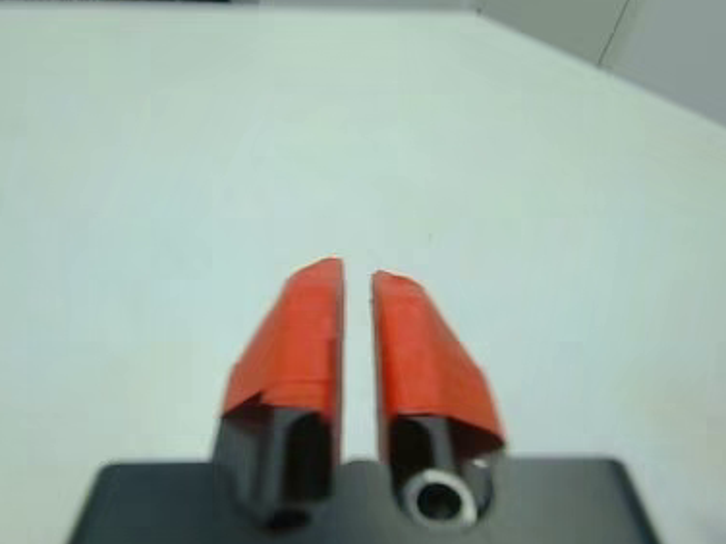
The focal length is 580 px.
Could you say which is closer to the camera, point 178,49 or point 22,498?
point 22,498

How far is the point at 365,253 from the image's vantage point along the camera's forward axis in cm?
30.7

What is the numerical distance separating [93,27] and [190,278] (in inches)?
12.99

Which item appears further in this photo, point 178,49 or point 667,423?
point 178,49

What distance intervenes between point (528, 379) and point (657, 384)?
7.0 cm

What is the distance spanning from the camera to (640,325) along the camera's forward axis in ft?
1.024

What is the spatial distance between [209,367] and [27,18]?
0.402 meters

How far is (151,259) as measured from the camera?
0.864ft

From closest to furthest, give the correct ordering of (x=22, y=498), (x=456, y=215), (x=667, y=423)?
(x=22, y=498) → (x=667, y=423) → (x=456, y=215)

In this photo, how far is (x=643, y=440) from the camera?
236 millimetres

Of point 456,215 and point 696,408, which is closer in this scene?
point 696,408

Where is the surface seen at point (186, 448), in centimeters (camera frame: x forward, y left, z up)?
(18.4, 5.7, -5.7)

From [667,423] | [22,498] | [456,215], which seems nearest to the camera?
[22,498]

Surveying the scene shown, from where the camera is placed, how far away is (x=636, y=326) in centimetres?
30.9

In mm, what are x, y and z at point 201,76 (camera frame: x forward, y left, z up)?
(446, 119, 143)

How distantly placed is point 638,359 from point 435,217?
14.0cm

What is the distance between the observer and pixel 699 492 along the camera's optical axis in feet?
0.715

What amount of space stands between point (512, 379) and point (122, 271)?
0.575ft

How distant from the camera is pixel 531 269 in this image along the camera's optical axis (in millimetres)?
335

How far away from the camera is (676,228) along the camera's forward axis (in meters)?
0.430

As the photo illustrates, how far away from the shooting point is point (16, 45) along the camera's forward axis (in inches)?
16.80

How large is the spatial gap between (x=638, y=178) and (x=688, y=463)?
32.6 cm

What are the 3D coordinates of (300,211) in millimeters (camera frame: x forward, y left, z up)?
(328, 35, 33)
